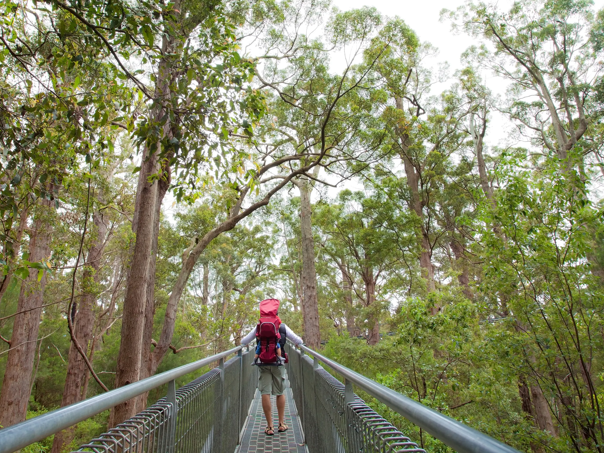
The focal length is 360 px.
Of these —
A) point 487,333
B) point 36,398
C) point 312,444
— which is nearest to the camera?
point 312,444

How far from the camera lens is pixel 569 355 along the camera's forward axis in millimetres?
5294

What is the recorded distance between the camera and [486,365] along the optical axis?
6768 millimetres

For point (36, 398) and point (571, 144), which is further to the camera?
point (36, 398)

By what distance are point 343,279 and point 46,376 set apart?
1768 cm

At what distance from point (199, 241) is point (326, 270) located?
1601cm

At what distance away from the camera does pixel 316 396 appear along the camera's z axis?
2812mm

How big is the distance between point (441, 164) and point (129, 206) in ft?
35.0

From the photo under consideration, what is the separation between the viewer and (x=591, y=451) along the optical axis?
4861 mm

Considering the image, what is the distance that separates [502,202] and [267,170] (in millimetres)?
5391

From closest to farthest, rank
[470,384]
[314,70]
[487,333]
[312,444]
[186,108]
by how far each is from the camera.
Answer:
1. [186,108]
2. [312,444]
3. [487,333]
4. [470,384]
5. [314,70]

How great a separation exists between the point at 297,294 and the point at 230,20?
2207cm

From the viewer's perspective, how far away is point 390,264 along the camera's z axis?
55.4 ft

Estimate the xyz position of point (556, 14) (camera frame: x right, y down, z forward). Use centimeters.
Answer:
(851, -713, 1284)

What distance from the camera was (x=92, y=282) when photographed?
6985 mm

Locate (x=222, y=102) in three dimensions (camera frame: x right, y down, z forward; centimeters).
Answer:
(-58, -90, 263)

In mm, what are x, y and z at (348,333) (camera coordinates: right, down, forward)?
(1546, 3624, 12445)

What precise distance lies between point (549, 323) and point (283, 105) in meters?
7.80

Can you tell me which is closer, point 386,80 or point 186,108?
point 186,108

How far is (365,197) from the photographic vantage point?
555 inches

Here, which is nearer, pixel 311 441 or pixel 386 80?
pixel 311 441

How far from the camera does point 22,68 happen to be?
10.2 ft

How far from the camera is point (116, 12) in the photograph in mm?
1896
